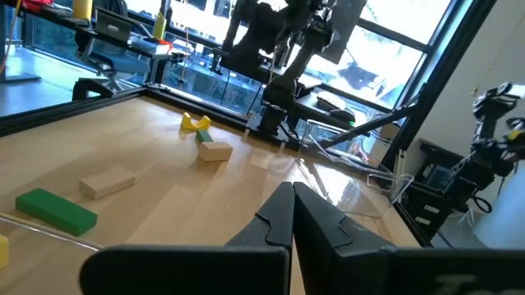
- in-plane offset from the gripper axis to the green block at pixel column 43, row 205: Left 24.7cm, down 9.5cm.
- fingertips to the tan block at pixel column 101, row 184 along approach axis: 20.4cm.
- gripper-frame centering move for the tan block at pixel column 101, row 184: Left 22.0cm, down 10.2cm.
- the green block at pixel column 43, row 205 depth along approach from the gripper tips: 14.5cm.
